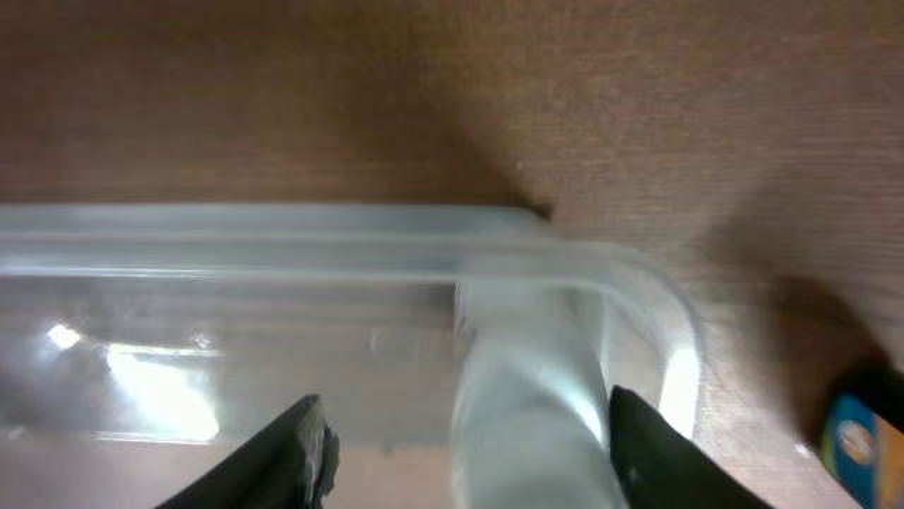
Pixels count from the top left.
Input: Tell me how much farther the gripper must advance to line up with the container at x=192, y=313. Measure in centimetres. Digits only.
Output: 9.9
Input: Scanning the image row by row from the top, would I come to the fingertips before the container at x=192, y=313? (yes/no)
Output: no
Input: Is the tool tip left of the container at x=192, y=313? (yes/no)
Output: no
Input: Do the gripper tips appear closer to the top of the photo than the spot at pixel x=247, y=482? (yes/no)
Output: yes
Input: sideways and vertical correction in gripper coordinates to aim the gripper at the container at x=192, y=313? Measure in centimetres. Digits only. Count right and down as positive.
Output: [-11.3, 3.7]
